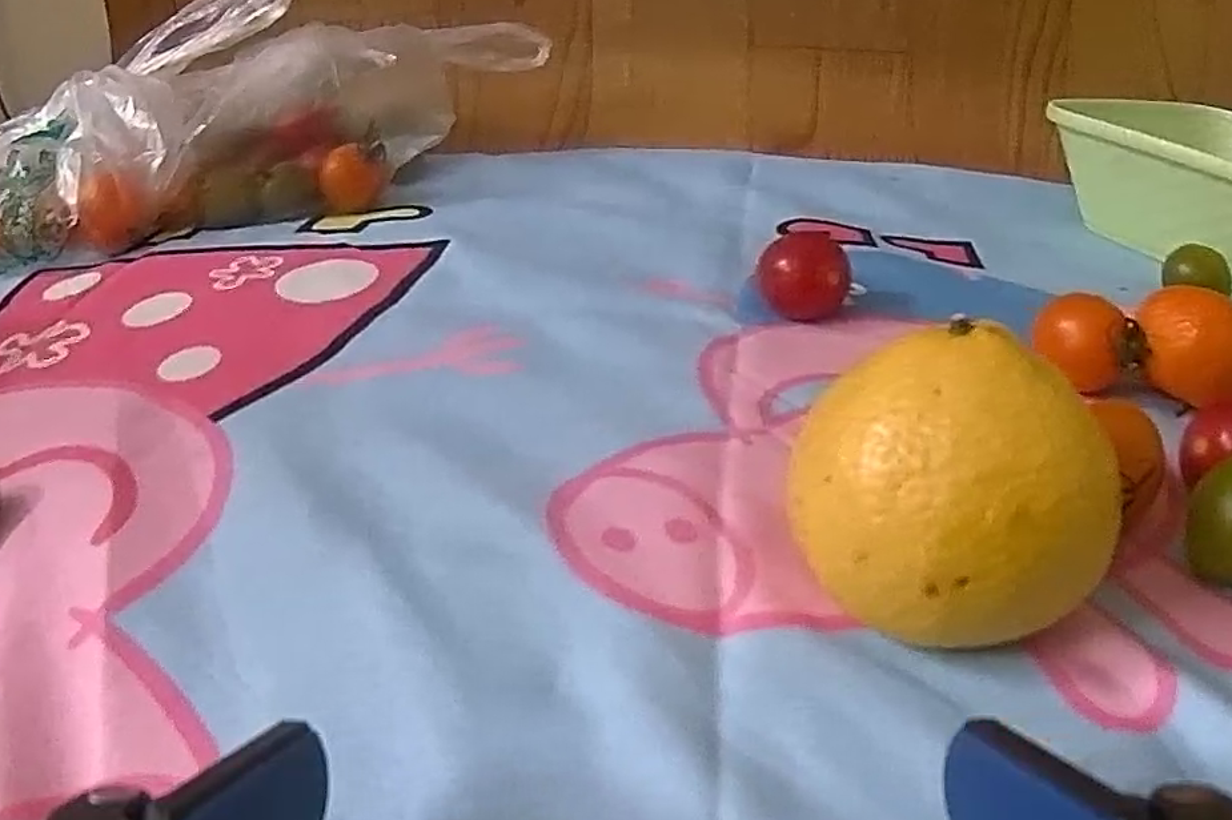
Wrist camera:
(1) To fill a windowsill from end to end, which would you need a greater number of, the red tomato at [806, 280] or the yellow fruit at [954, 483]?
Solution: The red tomato.
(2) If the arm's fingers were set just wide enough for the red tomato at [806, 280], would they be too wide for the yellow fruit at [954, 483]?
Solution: No.
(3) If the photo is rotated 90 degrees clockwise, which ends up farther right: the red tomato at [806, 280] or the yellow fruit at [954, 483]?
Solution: The red tomato.
